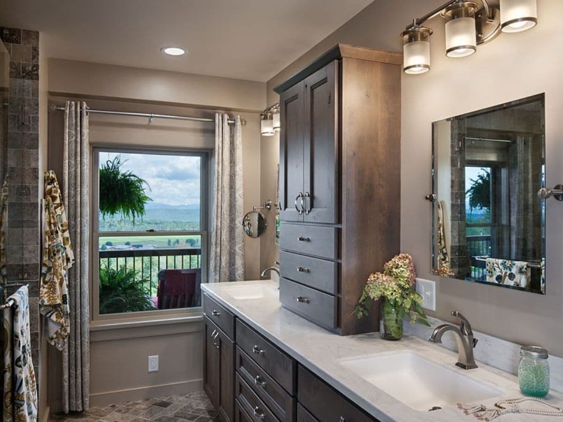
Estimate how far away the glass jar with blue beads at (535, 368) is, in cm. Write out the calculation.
Edge pixels: (534, 345), (534, 397)
Actual size ≈ 16.2 cm
Size in pixels = 397 - 345 = 52 px
Focal length ≈ 460 px
Depth = focal length * actual size / size in pixels = 460 * 16.2 / 52 = 143.3 cm
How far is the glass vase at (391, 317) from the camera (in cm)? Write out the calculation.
Edge pixels: (393, 302), (390, 340)
Actual size ≈ 17.1 cm
Size in pixels = sqrt((393 - 390)^2 + (340 - 302)^2) = 38 px
Depth = focal length * actual size / size in pixels = 460 * 17.1 / 38 = 207.0 cm
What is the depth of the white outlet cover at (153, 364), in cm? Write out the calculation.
Edge pixels: (153, 355), (153, 372)
Actual size ≈ 13.6 cm
Size in pixels = 372 - 355 = 17 px
Depth = focal length * actual size / size in pixels = 460 * 13.6 / 17 = 368.0 cm
